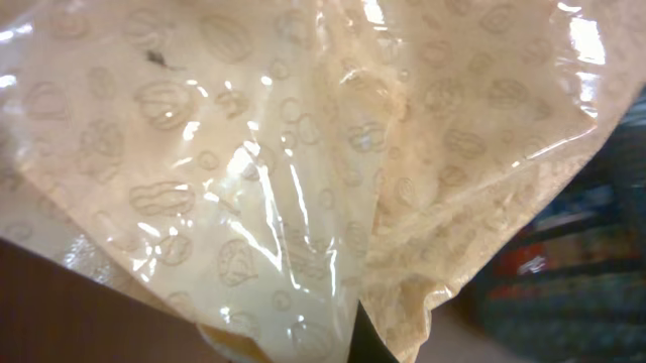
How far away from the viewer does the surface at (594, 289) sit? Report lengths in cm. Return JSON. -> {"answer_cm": 41.0}
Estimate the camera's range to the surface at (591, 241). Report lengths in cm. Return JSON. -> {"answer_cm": 42.9}
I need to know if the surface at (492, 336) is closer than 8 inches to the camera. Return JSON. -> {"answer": false}
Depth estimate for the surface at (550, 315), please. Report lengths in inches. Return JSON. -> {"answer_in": 16.4}
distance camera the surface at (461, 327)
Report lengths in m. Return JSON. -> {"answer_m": 0.440}
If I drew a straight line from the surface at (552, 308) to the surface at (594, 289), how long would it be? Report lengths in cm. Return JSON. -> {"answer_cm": 5.4}
